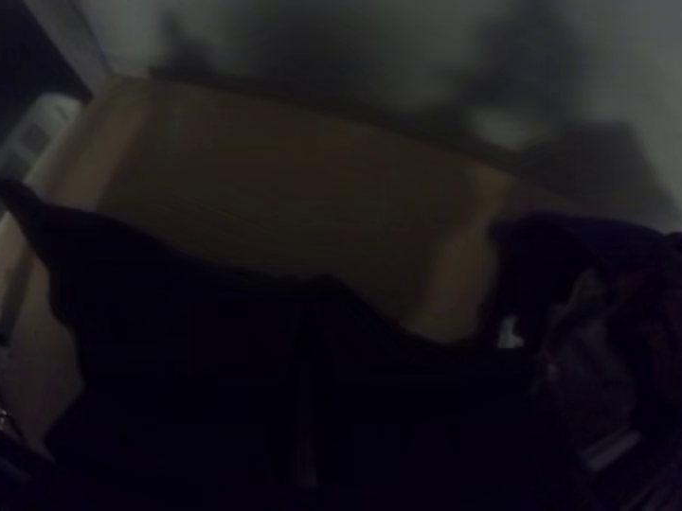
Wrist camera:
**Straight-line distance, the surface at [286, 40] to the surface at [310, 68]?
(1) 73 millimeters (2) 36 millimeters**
1

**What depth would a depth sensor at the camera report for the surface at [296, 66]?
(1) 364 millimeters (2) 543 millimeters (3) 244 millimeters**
2

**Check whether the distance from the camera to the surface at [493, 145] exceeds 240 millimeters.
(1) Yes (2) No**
1

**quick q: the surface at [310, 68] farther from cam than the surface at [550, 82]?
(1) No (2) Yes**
2

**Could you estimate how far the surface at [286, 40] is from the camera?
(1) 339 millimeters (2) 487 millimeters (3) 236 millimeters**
2

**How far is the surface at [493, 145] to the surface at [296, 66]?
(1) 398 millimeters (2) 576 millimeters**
1

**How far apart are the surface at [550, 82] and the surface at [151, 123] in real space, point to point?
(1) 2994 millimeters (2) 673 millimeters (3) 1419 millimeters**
2

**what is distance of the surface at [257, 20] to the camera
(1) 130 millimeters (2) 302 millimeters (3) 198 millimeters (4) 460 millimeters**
4

